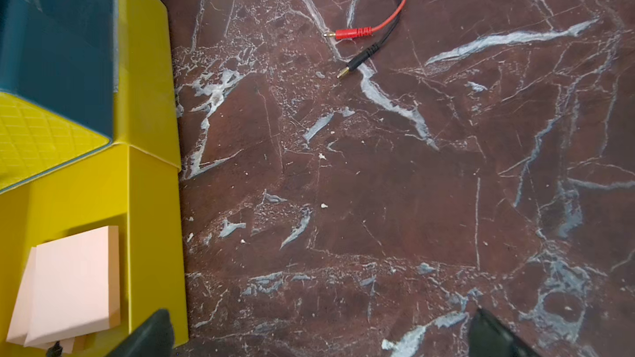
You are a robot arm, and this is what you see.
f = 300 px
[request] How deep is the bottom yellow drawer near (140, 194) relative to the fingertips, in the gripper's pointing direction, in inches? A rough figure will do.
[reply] 5
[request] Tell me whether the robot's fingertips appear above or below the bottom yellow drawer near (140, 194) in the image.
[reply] below
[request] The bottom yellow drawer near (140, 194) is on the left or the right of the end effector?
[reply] left
